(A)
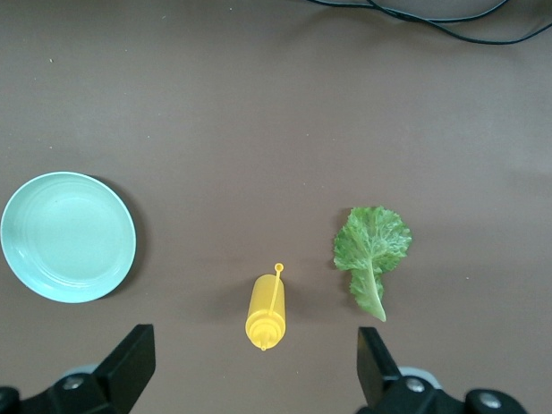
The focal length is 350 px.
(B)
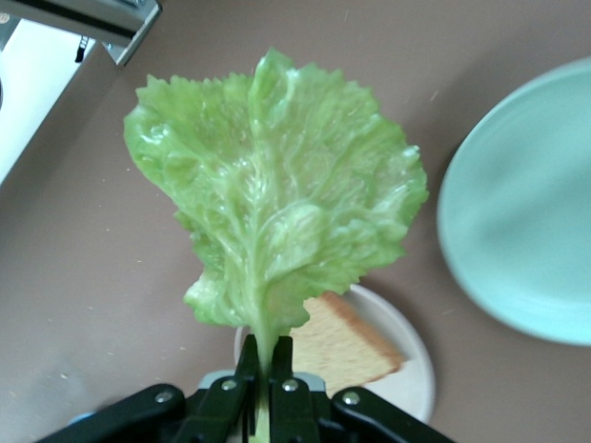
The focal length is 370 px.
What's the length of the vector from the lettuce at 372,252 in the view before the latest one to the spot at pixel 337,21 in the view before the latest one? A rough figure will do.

34 cm

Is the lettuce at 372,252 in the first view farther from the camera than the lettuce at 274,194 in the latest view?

Yes

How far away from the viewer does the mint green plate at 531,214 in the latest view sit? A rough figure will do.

29 cm

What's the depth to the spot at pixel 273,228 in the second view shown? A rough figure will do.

13 cm

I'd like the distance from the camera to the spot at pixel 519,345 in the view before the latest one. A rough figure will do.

56 cm

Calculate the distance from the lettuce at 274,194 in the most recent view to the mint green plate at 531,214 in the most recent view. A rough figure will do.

25 cm

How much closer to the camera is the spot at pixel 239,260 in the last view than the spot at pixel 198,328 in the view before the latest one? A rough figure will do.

43 cm

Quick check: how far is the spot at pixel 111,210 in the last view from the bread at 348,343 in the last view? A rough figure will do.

33 cm

